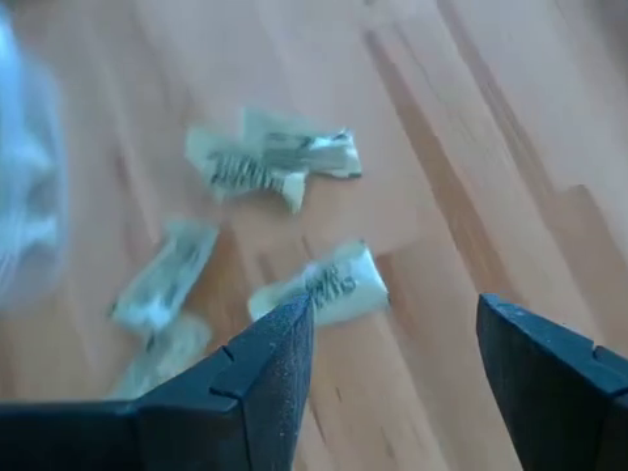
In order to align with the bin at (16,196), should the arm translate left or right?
Left
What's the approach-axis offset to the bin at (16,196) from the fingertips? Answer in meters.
Roughly 0.098 m
